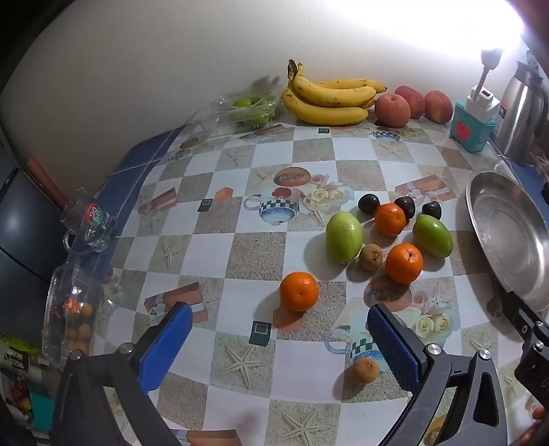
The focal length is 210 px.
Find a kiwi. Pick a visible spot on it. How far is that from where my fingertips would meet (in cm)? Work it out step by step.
Where the fingertips would meet: at (277, 296), depth ≈ 13.1 cm
Kiwi: at (371, 256), depth ≈ 18.6 cm
Forward = object depth - fingertip depth = 18.6 - 13.1 = 5.5 cm
Right of the fingertips ≈ 8.8 cm
Down from the fingertips ≈ -2.0 cm
Total distance = √(forward² + right² + down²) = √(5.5² + 8.8² + (-2.0)²) = 10.6 cm
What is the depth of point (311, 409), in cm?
14.4
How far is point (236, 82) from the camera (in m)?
0.396
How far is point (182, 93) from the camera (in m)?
0.418
